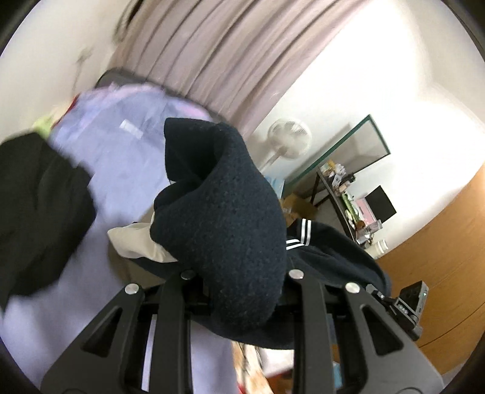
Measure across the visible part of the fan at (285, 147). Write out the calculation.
True span ≈ 28.3 cm
Edge pixels: (270, 144), (306, 152)
Span in the image = √((306 - 270)² + (152 - 144)²) = 37 px
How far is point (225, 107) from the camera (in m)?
1.25
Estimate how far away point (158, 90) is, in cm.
94.4
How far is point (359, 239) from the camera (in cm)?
115.2
